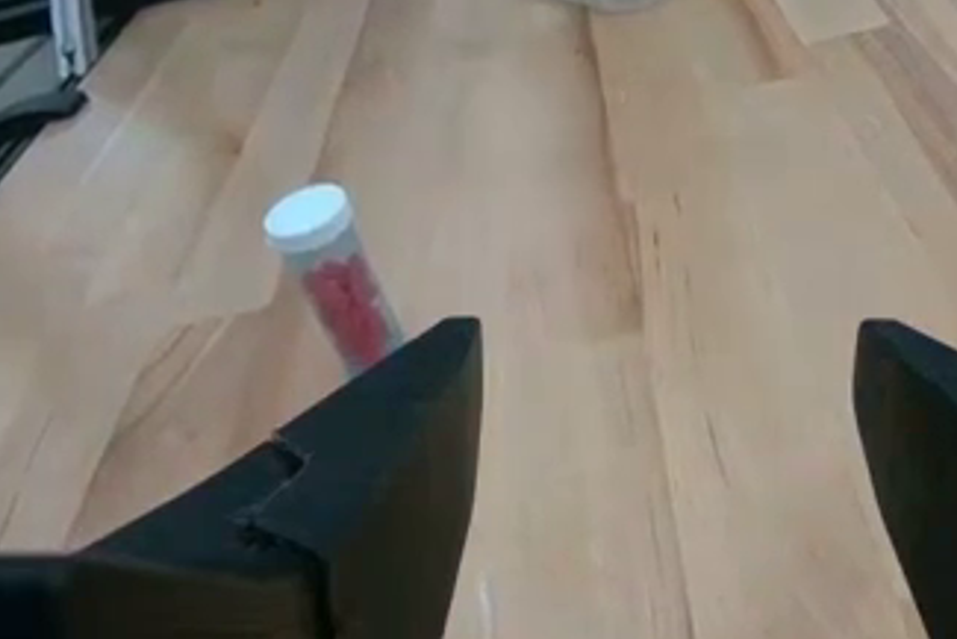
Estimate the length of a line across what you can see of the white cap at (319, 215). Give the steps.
Actual span ≈ 2.6 cm
Endpoints: (266, 233), (350, 205)
Span in pixels = √((350 − 266)² + (233 − 205)²) = 89 px
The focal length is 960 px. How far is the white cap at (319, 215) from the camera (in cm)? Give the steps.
Distance from the camera = focal length × actual span ÷ span in pixels = 960 × 2.6 ÷ 89 = 28.0 cm
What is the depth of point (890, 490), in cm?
9.6
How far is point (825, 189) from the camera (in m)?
0.34
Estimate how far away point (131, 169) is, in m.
0.49
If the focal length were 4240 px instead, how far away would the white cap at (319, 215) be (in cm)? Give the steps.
Distance from the camera = focal length × actual span ÷ span in pixels = 4240 × 2.6 ÷ 89 = 123.9 cm
